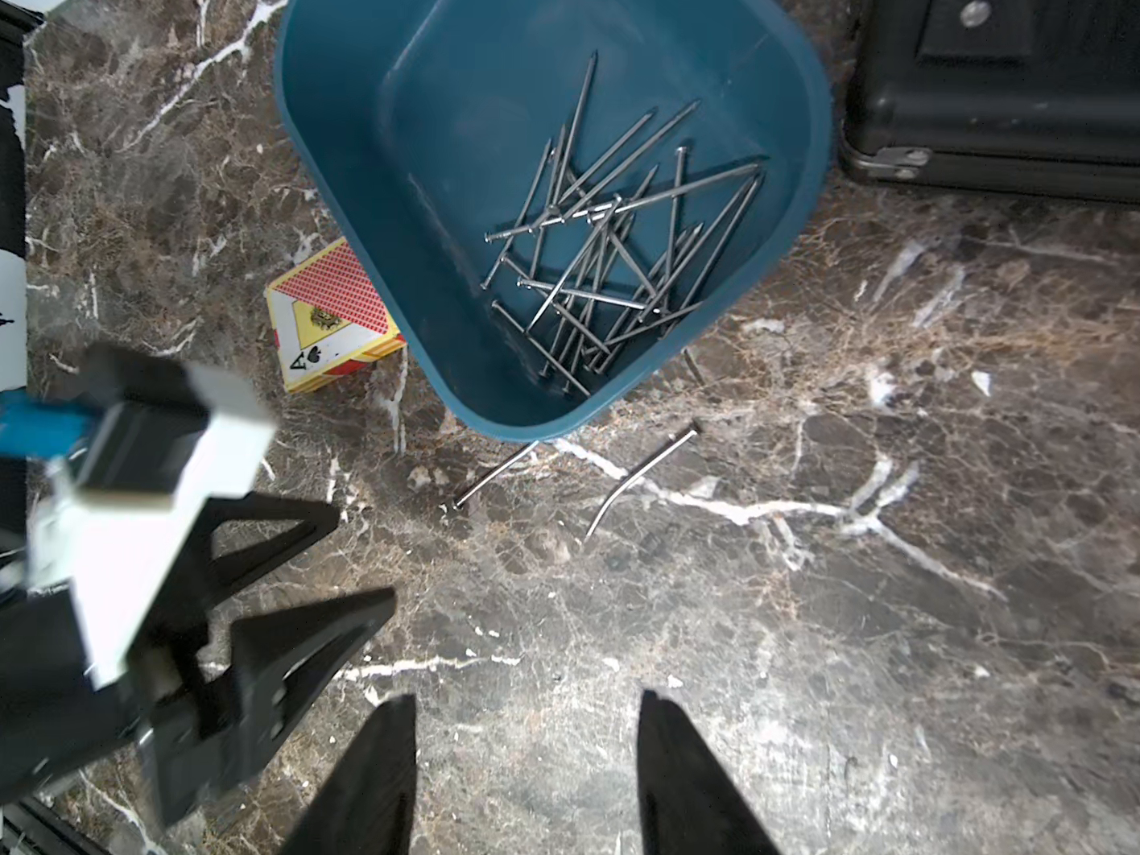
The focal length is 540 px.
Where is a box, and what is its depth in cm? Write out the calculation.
Location: (336, 328)
Edge pixels: (293, 269), (350, 373)
Apparent size = sqrt((350 - 293)^2 + (373 - 269)^2) = 119 px
Actual size ≈ 7.2 cm
Depth = focal length * actual size / apparent size = 540 * 7.2 / 119 = 32.7 cm
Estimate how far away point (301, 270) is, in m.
0.326
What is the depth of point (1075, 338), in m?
0.180
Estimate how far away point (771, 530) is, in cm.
22.4
